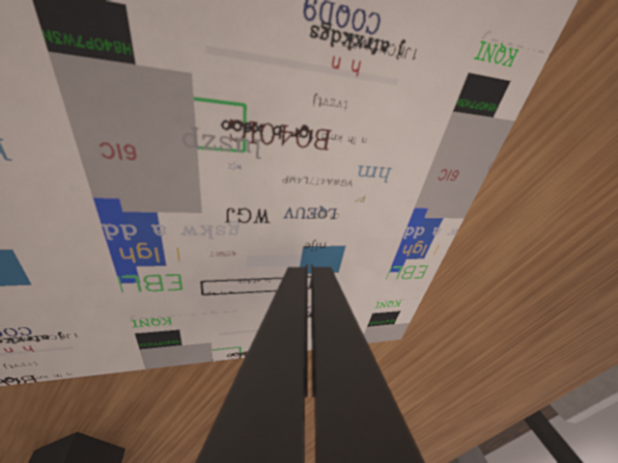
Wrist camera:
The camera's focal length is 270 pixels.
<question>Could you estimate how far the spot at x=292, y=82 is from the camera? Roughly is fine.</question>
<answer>8 cm</answer>
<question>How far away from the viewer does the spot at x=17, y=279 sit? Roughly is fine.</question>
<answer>9 cm</answer>
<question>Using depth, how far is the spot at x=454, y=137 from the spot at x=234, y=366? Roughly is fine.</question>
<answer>15 cm</answer>
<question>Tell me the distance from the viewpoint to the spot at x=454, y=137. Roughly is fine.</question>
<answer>10 cm</answer>
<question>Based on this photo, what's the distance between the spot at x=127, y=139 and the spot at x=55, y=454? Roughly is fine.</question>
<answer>18 cm</answer>
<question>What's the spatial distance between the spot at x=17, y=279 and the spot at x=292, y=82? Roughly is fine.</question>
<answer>11 cm</answer>
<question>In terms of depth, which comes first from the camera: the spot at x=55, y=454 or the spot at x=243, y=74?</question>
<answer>The spot at x=243, y=74</answer>
